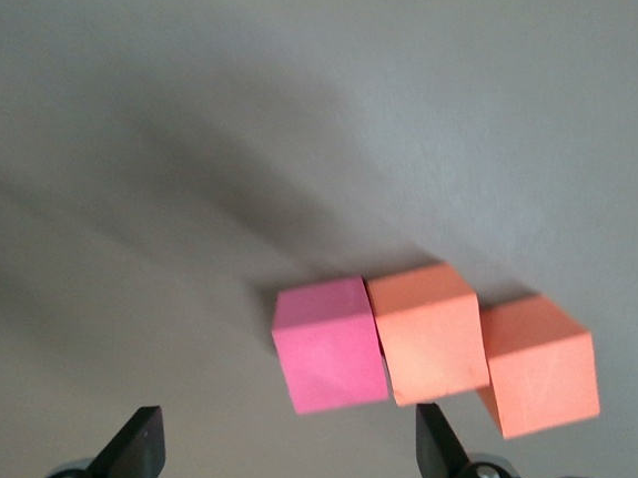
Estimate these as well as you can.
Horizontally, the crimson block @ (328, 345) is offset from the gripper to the right.
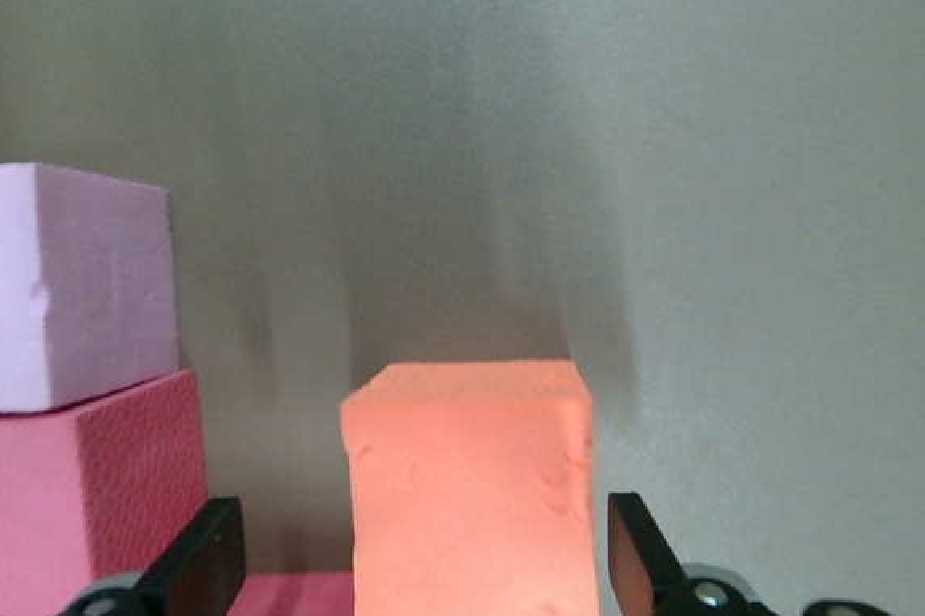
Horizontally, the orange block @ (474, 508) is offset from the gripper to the right.
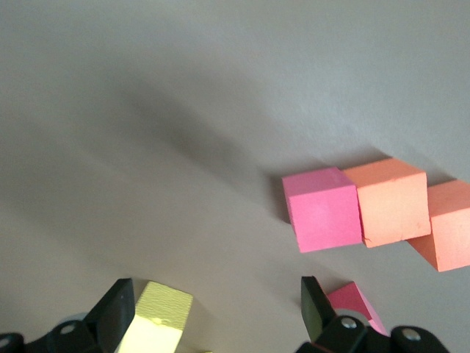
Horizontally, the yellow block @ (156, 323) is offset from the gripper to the left.
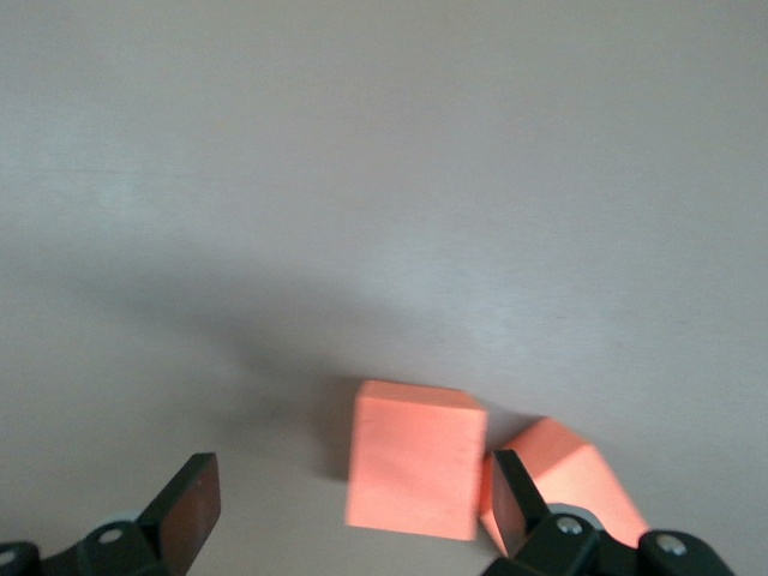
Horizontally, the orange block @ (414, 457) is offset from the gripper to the right.
